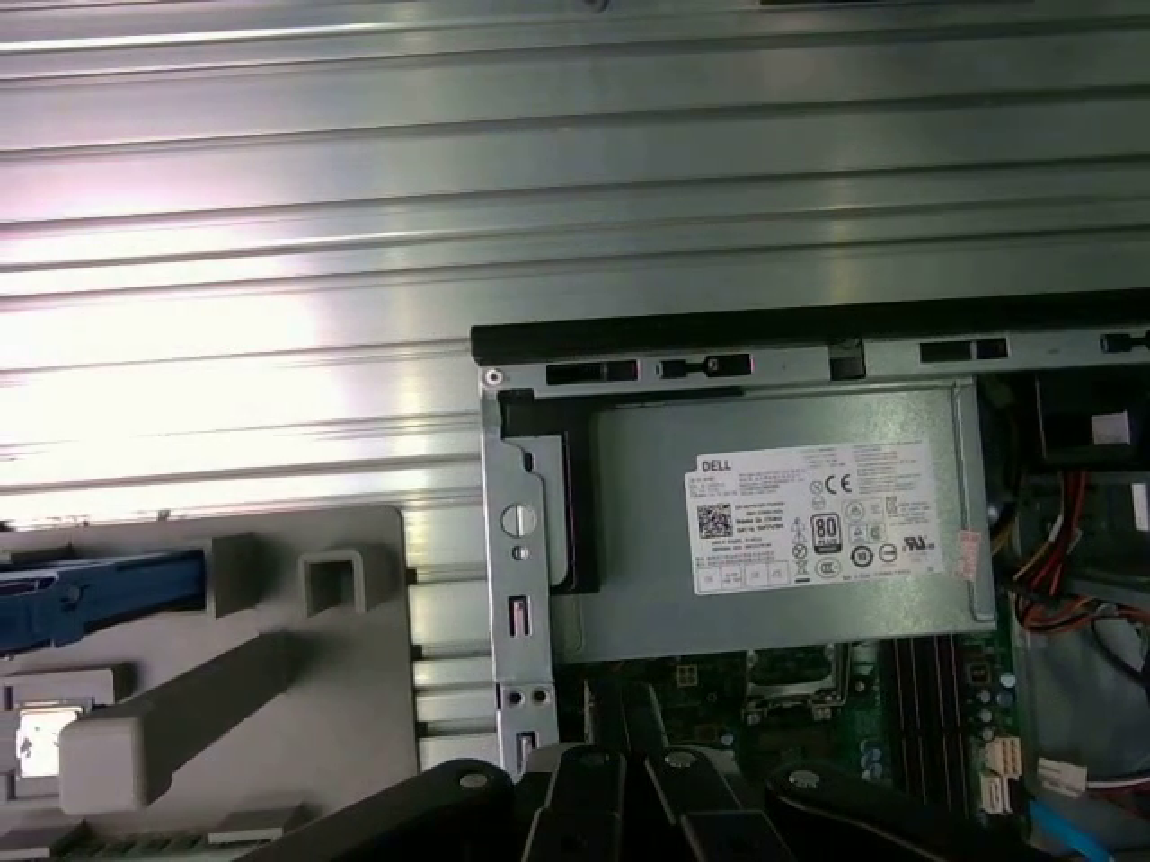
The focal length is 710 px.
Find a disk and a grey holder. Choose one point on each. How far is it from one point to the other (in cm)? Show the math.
Disk: pixel (94, 595), depth ≈ 25.4 cm
Grey holder: pixel (272, 690), depth ≈ 34.7 cm
Difference in the image plane ≈ 7.2 cm
Depth difference = 34.7 - 25.4 = 9.3 cm
Distance = √(difference in the image plane² + depth difference²) = √(7.2² + 9.3²) = 11.8 cm
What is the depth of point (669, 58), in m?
0.39
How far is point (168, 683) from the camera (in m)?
0.27
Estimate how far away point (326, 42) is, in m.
0.39
